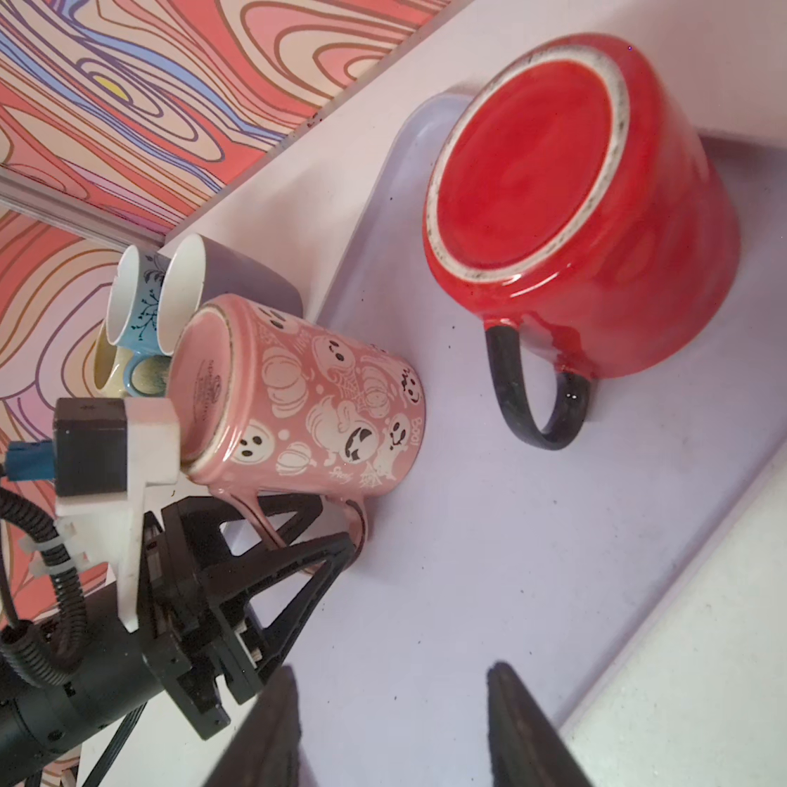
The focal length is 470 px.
[request] What planar move lines the claw up with the mug @ (581, 224), no forward motion? A rough figure will do.
[reply] Right: 0.06 metres and up: 0.07 metres
[request] How far are the pincers' tips from the tray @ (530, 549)? A rough figure will do.
[reply] 0.14 metres
[request] how far ahead along the gripper direction is the mug @ (581, 224)
A rough figure will do.
[reply] 0.08 metres
